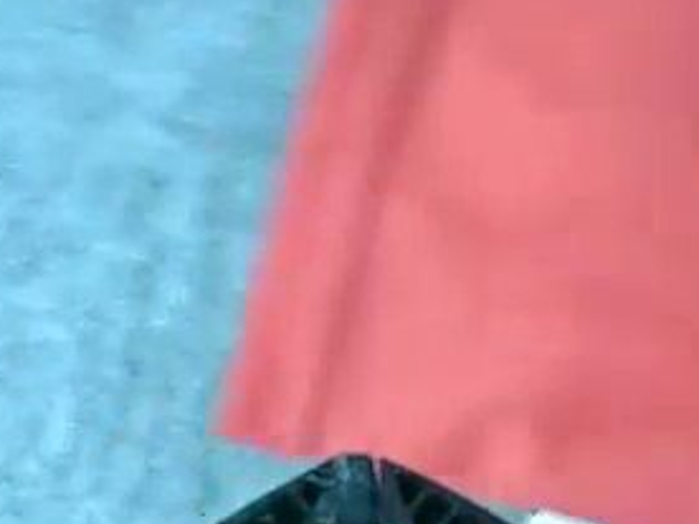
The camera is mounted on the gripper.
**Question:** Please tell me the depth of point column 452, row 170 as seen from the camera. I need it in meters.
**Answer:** around 0.215 m

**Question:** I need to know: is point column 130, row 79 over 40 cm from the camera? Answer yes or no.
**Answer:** no

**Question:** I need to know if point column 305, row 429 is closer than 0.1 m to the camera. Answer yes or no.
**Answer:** no

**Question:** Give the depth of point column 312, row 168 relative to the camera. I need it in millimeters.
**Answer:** around 216 mm

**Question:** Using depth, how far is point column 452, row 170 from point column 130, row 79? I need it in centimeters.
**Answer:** around 6.1 cm

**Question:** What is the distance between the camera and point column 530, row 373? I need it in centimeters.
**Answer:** around 22.4 cm

